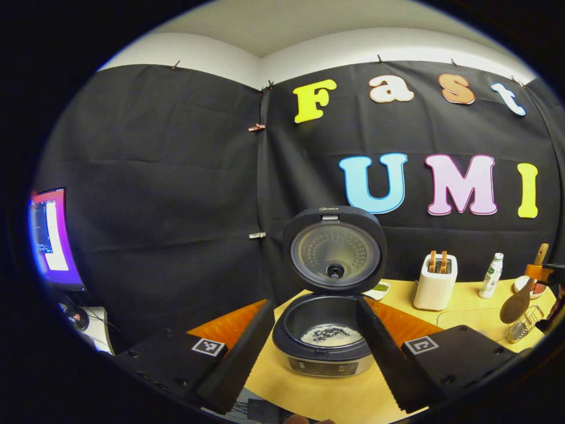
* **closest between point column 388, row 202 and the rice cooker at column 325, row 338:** rice cooker at column 325, row 338
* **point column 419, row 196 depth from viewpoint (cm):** 67
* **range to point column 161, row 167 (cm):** 70
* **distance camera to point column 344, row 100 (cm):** 83
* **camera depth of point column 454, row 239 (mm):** 577
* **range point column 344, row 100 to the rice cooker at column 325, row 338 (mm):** 1182
